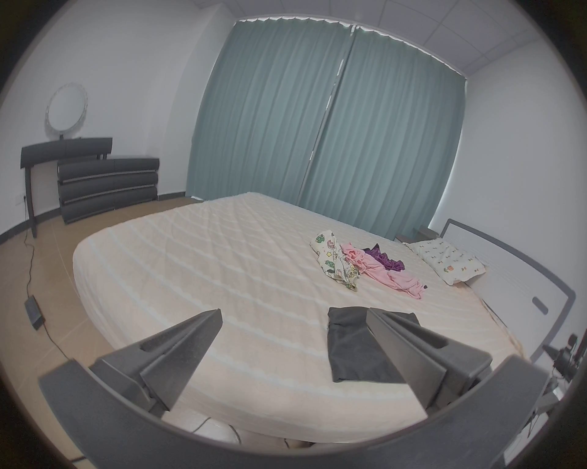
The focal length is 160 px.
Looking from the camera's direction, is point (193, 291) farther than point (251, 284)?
No

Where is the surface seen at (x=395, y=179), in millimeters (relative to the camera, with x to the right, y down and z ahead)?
(1141, -617, 1527)

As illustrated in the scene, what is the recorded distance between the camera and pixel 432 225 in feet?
4.925

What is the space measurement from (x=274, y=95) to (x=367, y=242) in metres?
1.864

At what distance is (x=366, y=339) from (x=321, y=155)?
1709 mm

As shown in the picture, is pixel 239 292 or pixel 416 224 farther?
pixel 416 224

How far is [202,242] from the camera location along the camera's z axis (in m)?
0.492

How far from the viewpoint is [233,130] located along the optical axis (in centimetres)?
167.6

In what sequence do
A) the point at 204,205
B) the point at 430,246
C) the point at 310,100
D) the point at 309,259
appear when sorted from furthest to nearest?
the point at 310,100 > the point at 430,246 > the point at 204,205 > the point at 309,259

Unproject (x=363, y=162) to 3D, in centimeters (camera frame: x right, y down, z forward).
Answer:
(76.0, -78.4, 154.2)

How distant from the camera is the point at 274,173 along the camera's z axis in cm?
176.5

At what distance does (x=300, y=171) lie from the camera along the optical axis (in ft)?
5.538

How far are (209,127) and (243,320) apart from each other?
2349mm

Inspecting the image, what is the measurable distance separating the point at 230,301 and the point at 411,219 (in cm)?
207.8

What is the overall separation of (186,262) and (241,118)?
77.58 inches

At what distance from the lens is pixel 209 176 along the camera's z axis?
6.345ft

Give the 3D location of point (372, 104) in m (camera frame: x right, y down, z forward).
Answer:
(0.865, -1.416, 1.301)

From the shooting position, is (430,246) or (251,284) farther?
(430,246)

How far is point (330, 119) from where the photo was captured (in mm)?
1451

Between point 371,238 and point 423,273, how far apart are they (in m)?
0.487

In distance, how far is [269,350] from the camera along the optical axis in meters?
0.253

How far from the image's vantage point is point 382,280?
601 millimetres

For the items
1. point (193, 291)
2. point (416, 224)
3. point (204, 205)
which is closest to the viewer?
point (193, 291)
